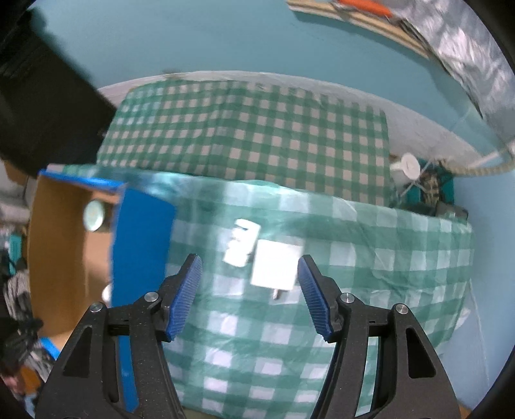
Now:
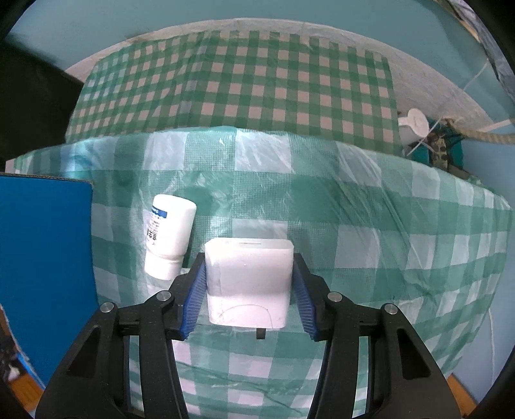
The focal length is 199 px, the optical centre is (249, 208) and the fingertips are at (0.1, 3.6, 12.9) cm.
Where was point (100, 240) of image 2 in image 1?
[179, 244]
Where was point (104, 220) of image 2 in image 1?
[186, 231]
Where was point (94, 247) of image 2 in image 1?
[171, 248]
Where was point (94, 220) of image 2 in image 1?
[174, 231]
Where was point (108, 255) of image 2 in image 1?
[185, 254]
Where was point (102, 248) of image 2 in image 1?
[180, 249]
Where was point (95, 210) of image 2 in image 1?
[177, 224]
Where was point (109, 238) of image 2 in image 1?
[189, 243]
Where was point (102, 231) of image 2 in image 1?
[182, 238]
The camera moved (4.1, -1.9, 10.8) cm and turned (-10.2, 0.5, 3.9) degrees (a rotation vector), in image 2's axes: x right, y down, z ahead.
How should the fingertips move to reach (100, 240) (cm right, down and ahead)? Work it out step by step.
Match in image 1: (179, 244)
Lens distortion: too large to triangulate
Depth by eye ≈ 13.6 cm
Right of the camera ≈ -13.1 cm
Down from the camera ≈ 2.8 cm
Offset = (right, down, depth) - fingertips = (-13.1, 2.8, 13.6) - (0.1, 3.6, 12.9) = (-13.2, -0.8, 0.7) cm
Would closing now pinch that exact spot? no
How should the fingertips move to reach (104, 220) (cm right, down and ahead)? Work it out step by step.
Match in image 1: (186, 231)
Lens distortion: too large to triangulate
Depth by eye ≈ 13.4 cm
Right of the camera ≈ -12.1 cm
Down from the camera ≈ 1.0 cm
Offset = (right, down, depth) - fingertips = (-12.1, 1.0, 13.4) - (0.1, 3.6, 12.9) = (-12.2, -2.6, 0.5) cm
Would closing now pinch that exact spot? no
